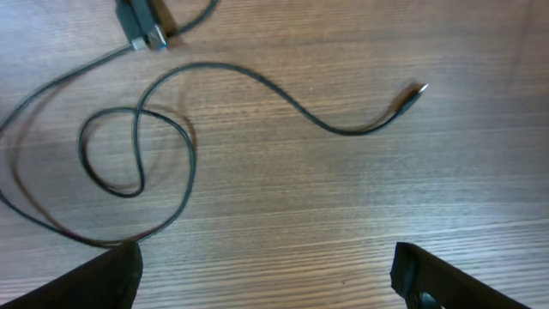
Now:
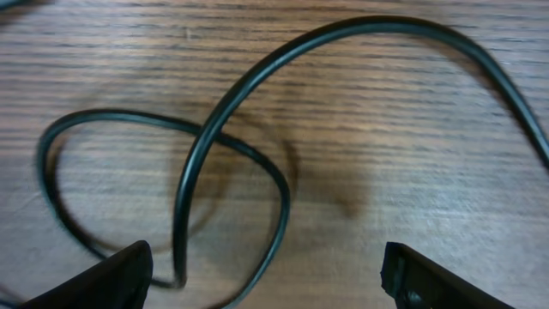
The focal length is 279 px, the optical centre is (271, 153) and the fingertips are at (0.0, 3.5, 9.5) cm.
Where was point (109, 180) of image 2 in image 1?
[110, 147]
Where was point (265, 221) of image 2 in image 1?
[185, 159]
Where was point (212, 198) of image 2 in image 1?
[158, 150]
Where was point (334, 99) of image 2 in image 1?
[199, 96]
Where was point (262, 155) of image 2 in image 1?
[170, 119]
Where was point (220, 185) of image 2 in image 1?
[161, 142]
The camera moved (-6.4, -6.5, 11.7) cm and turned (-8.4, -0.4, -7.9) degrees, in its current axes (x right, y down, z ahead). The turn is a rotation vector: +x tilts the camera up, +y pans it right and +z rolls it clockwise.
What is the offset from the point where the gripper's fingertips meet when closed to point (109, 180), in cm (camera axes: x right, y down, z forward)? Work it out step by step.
Match in image 1: (110, 147)
Lens distortion: small
Without the rotation = (110, 147) rotated by (8.4, 0.4, 7.9) degrees = (115, 83)
Disparity in y = 83 - 180 = -97 px
Pixels from centre = 83 - 153 = -70 px
Depth = (focal length * move down - pixels from centre * move ahead) / disparity = (279 * (-6.5) - (-70) * 11.7) / (-97) = (-1813.5 - (-819)) / (-97) = -994.5 / (-97) = 10.3 cm
Right of the camera = (x - centre x) * depth / focal length = (109 - 271) * 10.3 / 279 = -6.0 cm
Down from the camera = (y - centre y) * depth / focal length = (180 - 153) * 10.3 / 279 = 1.0 cm
From the fingertips = (right, down, depth) - fingertips = (-6.0, 1.0, 10.3) - (0.0, 3.5, 9.5) = (-6.0, -2.5, 0.8) cm
Would closing now pinch that exact spot? no
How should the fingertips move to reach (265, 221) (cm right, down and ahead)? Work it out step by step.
Match in image 1: (185, 159)
Lens distortion: small
Without the rotation = (185, 159) rotated by (8.4, 0.4, 7.9) degrees = (189, 106)
Disparity in y = 106 - 221 = -115 px
Pixels from centre = 106 - 153 = -47 px
Depth = (focal length * move down - pixels from centre * move ahead) / disparity = (279 * (-6.5) - (-47) * 11.7) / (-115) = (-1813.5 - (-549.9)) / (-115) = -1263.6 / (-115) = 11.0 cm
Right of the camera = (x - centre x) * depth / focal length = (265 - 271) * 11.0 / 279 = -0.2 cm
Down from the camera = (y - centre y) * depth / focal length = (221 - 153) * 11.0 / 279 = 2.7 cm
From the fingertips = (right, down, depth) - fingertips = (-0.2, 2.7, 11.0) - (0.0, 3.5, 9.5) = (-0.2, -0.8, 1.5) cm
Would closing now pinch that exact spot? no
